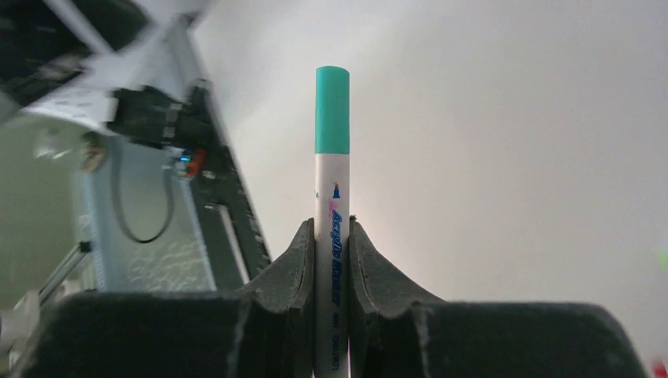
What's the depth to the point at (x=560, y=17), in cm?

Around 31.9 cm.

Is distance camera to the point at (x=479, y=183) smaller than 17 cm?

No

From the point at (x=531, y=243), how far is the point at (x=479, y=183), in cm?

7.3 cm or so.

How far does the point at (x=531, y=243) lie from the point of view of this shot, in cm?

30.8 cm.

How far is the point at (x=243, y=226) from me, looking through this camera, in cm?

52.2 cm.

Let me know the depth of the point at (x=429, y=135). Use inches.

Depth: 14.8 in.

